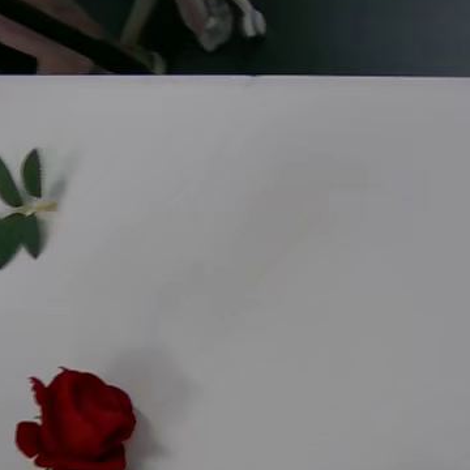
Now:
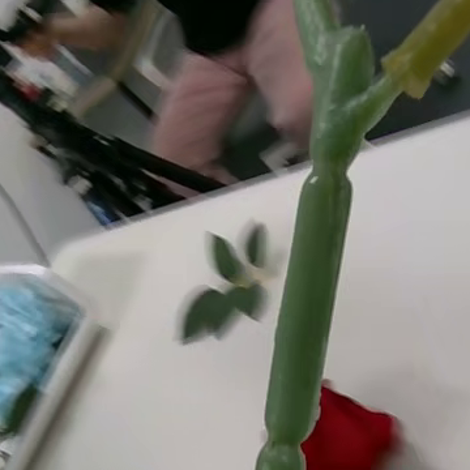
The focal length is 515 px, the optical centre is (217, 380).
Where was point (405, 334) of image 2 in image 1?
[155, 310]
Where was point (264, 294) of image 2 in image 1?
[42, 226]
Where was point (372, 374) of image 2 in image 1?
[125, 344]
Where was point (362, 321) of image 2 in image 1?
[122, 287]
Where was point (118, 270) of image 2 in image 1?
out of view
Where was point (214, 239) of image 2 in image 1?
out of view
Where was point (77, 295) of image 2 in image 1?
out of view
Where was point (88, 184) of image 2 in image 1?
out of view
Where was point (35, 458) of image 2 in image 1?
out of view
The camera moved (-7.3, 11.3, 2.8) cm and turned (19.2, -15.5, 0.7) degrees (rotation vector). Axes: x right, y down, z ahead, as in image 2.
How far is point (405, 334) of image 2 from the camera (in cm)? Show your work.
Match in image 1: (155, 310)
Lens distortion: small
With the camera's turn undone = (155, 310) rotated by (-19.2, 15.5, -0.7) degrees = (297, 485)
Parallax in y = 485 − 334 = 151 px
Pixels from centre = 485 − 380 = 105 px
Depth = (focal length × move down − pixels from centre × move ahead) / parallax = (515 × 11.3 − 105 × 2.8) / 151 = (5819.5 − 294) / 151 = 5525.5 / 151 = 36.6 cm
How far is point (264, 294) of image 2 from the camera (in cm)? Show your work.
Match in image 1: (42, 226)
Lens distortion: small
With the camera's turn undone = (42, 226) rotated by (-19.2, 15.5, -0.7) degrees = (192, 408)
Parallax in y = 408 − 294 = 114 px
Pixels from centre = 408 − 380 = 28 px
Depth = (focal length × move down − pixels from centre × move ahead) / parallax = (515 × 11.3 − 28 × 2.8) / 114 = (5819.5 − 78.4) / 114 = 5741.1 / 114 = 50.4 cm
